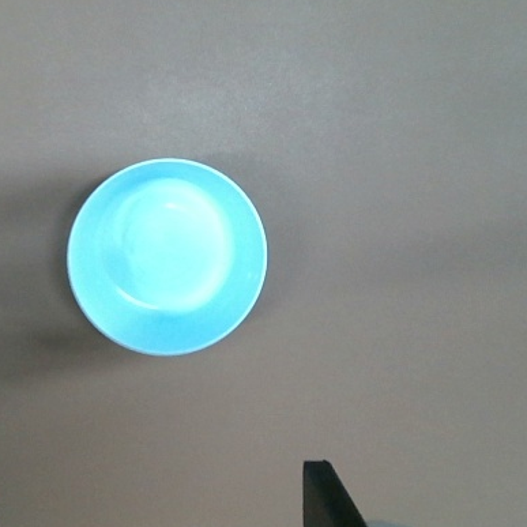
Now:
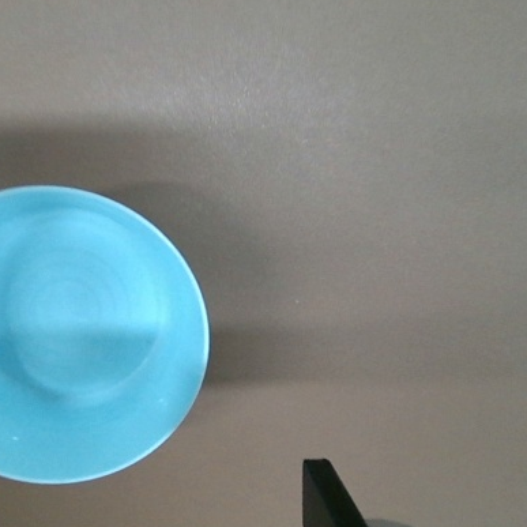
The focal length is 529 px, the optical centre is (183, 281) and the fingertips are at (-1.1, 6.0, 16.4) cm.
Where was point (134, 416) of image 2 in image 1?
[215, 314]
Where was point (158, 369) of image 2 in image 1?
[230, 283]
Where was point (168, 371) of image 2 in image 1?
[237, 283]
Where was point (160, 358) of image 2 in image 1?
[230, 276]
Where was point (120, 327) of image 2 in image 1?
[201, 258]
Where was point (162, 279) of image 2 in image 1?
[228, 221]
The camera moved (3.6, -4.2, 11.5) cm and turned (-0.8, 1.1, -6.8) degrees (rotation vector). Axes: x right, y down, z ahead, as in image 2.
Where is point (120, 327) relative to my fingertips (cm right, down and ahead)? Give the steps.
Match in image 1: (201, 258)
Lens distortion: small
With the camera's turn undone = (201, 258) rotated by (0.8, -1.1, 6.8) degrees = (194, 252)
Parallax in y = 252 - 327 = -75 px
Pixels from centre = 252 - 281 = -29 px
Depth = (focal length × move down - pixels from centre × move ahead) / parallax = (529 × (-4.2) - (-29) × 11.5) / (-75) = (-2221.8 - (-333.5)) / (-75) = -1888.3 / (-75) = 25.2 cm
Right of the camera = (x - centre x) × depth / focal length = (120 - 183) × 25.2 / 529 = -3.0 cm
Down from the camera = (y - centre y) × depth / focal length = (327 - 281) × 25.2 / 529 = 2.2 cm
From the fingertips = (right, down, depth) - fingertips = (-3.0, 2.2, 25.2) - (-1.1, 6.0, 16.4) = (-1.9, -3.8, 8.8) cm
Is that point where the fingertips would close? no
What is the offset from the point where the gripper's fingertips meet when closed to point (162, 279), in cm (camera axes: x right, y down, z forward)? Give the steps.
Match in image 1: (228, 221)
Lens distortion: small
With the camera's turn undone = (228, 221) rotated by (0.8, -1.1, 6.8) degrees = (225, 219)
Parallax in x = 225 - 162 = 63 px
Pixels from centre = 225 - 183 = 42 px
Depth = (focal length × move right - pixels from centre × move ahead) / parallax = (529 × 3.6 - 42 × 11.5) / 63 = (1904.4 - 483) / 63 = 1421.4 / 63 = 22.6 cm
Right of the camera = (x - centre x) × depth / focal length = (162 - 183) × 22.6 / 529 = -0.9 cm
Down from the camera = (y - centre y) × depth / focal length = (279 - 281) × 22.6 / 529 = -0.1 cm
From the fingertips = (right, down, depth) - fingertips = (-0.9, -0.1, 22.6) - (-1.1, 6.0, 16.4) = (0.2, -6.1, 6.2) cm
Is that point where the fingertips would close? no
